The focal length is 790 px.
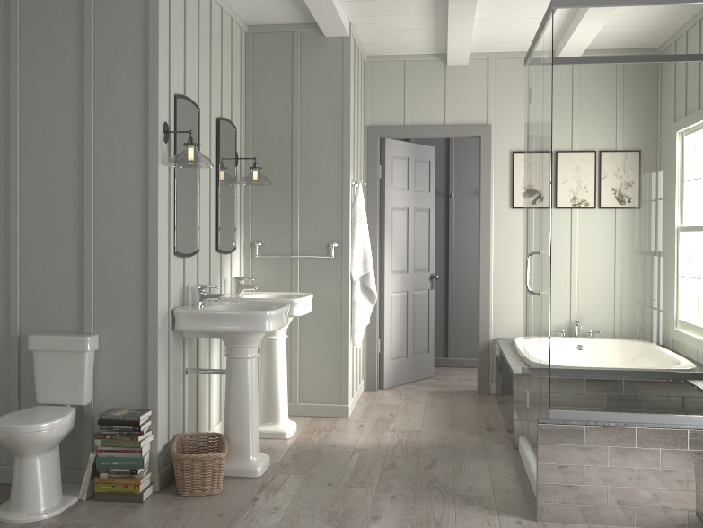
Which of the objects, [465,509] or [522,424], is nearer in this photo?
[465,509]

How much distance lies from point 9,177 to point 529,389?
3.01m

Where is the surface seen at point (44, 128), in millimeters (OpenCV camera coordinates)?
(-1559, -686, 3974)

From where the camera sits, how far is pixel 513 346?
6.04 metres

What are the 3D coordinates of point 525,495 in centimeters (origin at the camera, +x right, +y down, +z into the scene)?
(86, 115, 400)

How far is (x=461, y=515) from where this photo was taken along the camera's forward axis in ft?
12.1

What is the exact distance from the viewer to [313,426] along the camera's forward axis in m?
5.35

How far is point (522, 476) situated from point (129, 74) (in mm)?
2929

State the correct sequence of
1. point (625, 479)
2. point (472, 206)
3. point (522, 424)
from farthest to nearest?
point (472, 206)
point (522, 424)
point (625, 479)

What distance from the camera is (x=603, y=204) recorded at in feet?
11.8

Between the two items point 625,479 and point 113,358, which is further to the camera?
point 113,358

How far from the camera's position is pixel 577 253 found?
3608 millimetres

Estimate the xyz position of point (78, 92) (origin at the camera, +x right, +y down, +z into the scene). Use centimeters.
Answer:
(-138, -86, 395)

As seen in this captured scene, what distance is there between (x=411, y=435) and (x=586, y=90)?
2543mm

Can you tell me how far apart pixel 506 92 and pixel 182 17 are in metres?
3.08

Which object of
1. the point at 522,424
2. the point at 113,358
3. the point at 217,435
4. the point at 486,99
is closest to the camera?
the point at 113,358

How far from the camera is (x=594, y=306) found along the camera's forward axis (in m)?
3.61

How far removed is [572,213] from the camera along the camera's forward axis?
361 cm

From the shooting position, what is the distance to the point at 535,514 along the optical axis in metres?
3.73

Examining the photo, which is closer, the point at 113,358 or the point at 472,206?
the point at 113,358

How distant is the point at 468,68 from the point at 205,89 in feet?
8.57

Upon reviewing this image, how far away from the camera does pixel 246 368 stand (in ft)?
14.0

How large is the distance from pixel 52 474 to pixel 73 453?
326 mm
